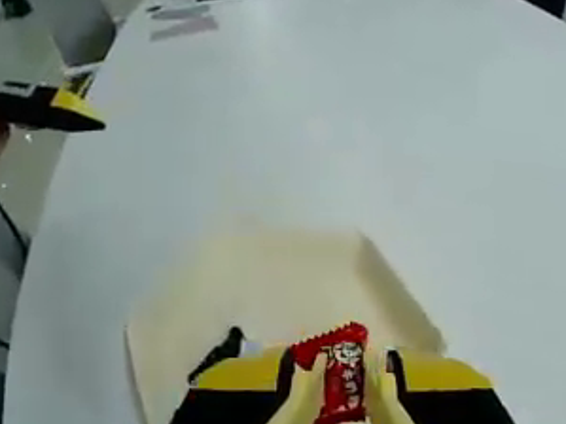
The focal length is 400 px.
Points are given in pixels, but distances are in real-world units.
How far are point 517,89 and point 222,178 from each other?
0.475 metres

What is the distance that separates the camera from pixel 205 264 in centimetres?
31.4

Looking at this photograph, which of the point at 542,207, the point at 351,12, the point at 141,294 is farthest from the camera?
the point at 351,12

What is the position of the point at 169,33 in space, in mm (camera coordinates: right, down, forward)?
(-249, -364, 757)

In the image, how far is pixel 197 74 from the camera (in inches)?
23.65

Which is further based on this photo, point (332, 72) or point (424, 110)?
point (332, 72)

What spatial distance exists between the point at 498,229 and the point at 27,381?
0.445 m

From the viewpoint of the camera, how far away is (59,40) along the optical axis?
1117 mm

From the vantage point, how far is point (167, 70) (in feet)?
2.034

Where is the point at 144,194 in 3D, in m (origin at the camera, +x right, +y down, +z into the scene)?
(-0.148, -0.017, 0.410)

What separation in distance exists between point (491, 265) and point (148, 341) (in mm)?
286

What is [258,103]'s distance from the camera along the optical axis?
0.525 m

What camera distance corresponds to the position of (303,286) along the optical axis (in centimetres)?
31.3

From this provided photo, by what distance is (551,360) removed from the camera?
0.243 m

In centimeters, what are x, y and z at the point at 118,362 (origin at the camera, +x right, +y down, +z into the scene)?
(-13.0, 11.6, 27.7)

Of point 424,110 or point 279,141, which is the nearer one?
point 279,141

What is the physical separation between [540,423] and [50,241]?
461mm

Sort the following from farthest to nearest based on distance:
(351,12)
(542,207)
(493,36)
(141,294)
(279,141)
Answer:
(351,12) > (493,36) > (279,141) > (542,207) > (141,294)

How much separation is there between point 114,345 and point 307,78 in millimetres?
449

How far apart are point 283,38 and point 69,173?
0.453 meters

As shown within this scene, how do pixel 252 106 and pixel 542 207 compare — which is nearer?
pixel 542 207

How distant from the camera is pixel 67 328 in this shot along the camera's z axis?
0.297m

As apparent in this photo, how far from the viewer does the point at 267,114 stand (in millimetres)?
503
